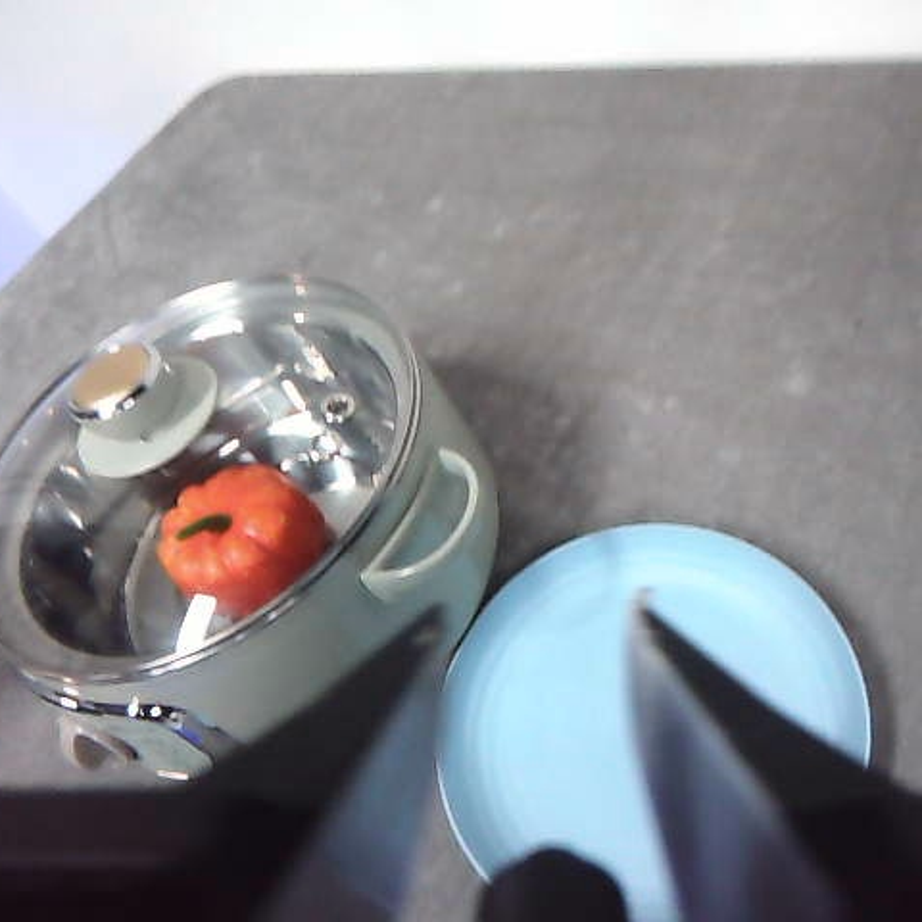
On the wrist cam picture, the blue plate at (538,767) is away from where the fingers aim, vertically, by 8.7 inches down.
For the fingertips to be even with the blue plate, the arm must advance 8.8 inches.
